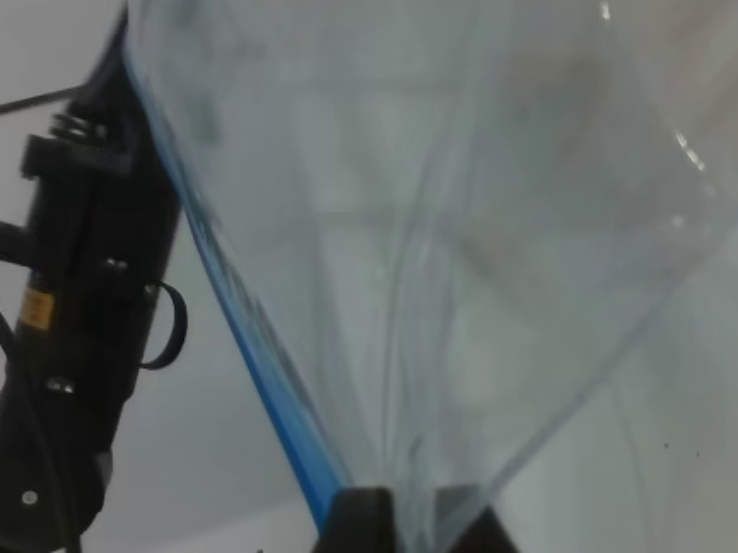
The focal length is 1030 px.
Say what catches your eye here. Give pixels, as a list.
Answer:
- zipper strip (257, 379)
- bag (513, 174)

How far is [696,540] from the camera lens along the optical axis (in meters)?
0.379

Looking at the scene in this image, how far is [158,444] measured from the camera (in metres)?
0.930

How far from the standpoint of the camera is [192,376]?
856mm

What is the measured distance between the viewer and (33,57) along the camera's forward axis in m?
0.627

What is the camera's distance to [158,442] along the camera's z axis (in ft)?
3.044

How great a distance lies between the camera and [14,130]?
65.8cm
